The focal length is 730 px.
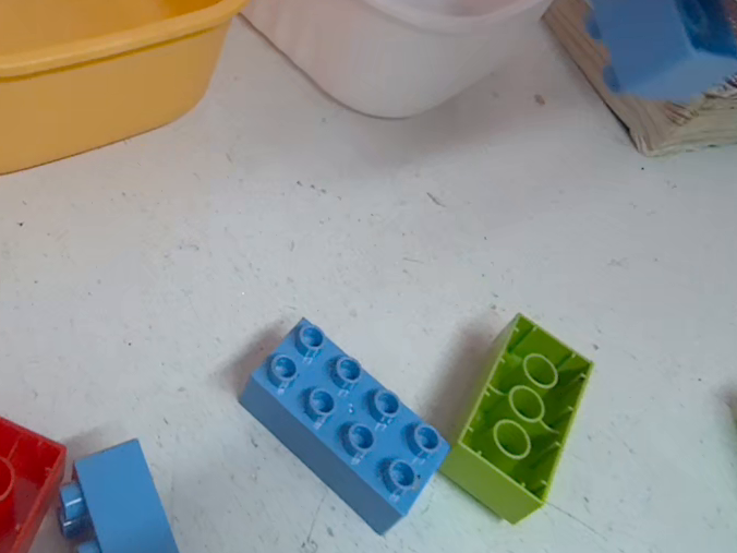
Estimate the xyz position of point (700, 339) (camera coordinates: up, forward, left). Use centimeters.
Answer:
(-2.5, 35.9, -13.9)

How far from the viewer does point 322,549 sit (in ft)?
0.786

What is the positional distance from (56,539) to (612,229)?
28.4 cm

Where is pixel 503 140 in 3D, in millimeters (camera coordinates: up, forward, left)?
(65, 391, -63)

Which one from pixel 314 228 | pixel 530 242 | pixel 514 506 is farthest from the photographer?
pixel 530 242

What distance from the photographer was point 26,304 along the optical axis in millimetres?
243

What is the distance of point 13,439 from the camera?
0.198m

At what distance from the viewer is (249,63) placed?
356mm

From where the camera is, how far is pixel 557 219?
0.371 metres

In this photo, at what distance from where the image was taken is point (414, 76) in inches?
13.36

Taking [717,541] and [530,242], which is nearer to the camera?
[717,541]

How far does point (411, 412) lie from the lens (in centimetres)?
25.7

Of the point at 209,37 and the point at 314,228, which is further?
the point at 314,228

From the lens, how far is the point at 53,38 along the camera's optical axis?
12.26 inches

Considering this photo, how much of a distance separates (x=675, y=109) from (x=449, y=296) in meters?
0.168

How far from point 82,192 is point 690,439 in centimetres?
25.9

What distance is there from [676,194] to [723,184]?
0.034 m

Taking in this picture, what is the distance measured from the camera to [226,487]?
0.778ft

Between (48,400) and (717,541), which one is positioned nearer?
(48,400)

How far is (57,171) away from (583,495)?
0.231 metres

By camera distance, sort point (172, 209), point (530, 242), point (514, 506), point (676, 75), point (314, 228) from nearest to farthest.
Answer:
point (676, 75)
point (514, 506)
point (172, 209)
point (314, 228)
point (530, 242)

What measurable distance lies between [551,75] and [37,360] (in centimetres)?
32.1

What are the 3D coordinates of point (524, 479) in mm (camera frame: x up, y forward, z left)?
(-65, 272, -50)
